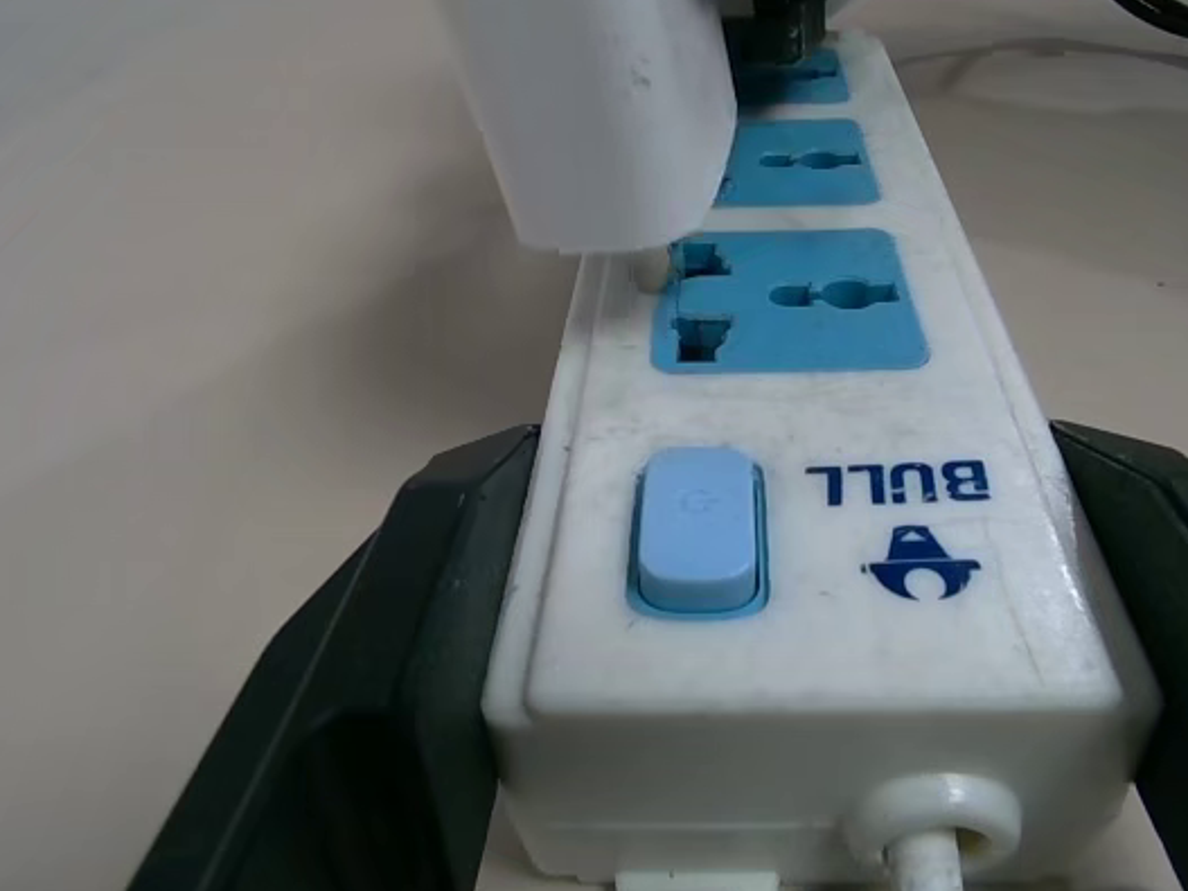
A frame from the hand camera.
**What's the camera's distance to the blue socket?**
122 millimetres

**will need to grip the switch, how wide is it**
12 millimetres

**Work out how far the charger is from the camera's viewpoint.**
82 millimetres

**Estimate the real-world distance between the blue socket and the charger.**
51 millimetres

